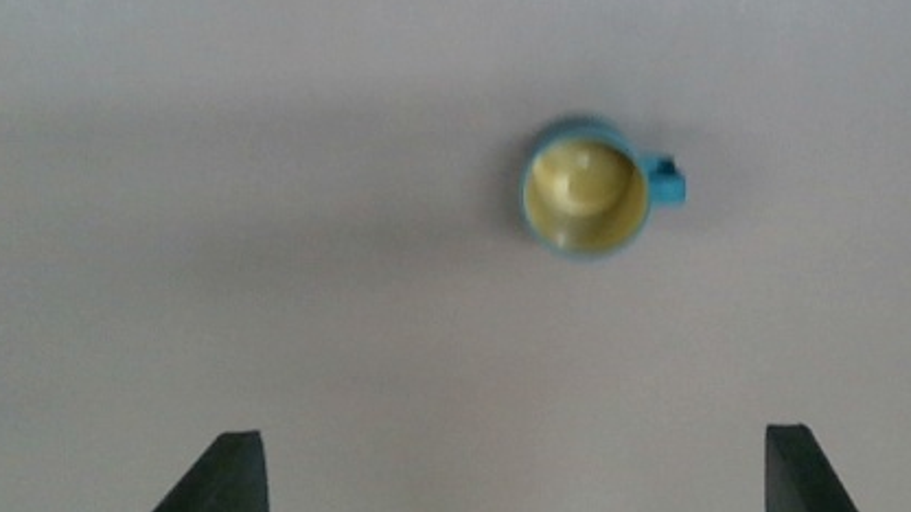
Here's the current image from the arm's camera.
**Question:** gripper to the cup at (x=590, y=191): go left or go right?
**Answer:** Right.

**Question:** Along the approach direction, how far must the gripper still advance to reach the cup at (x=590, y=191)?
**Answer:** 444 mm.

